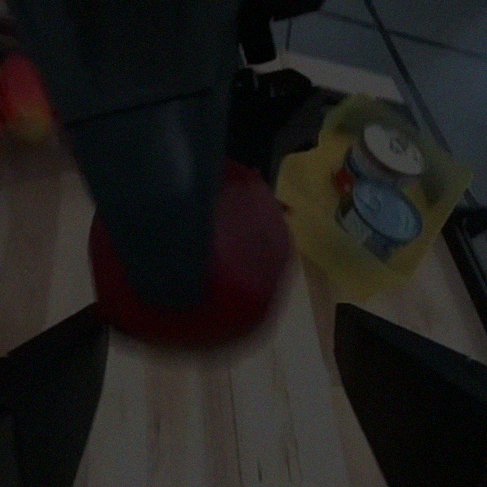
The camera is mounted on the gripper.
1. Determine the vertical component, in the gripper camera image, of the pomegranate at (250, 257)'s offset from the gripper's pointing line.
Up 2.3cm
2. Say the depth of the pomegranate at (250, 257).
Approximately 8.7cm
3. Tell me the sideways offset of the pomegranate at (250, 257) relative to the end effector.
Right 0.3cm
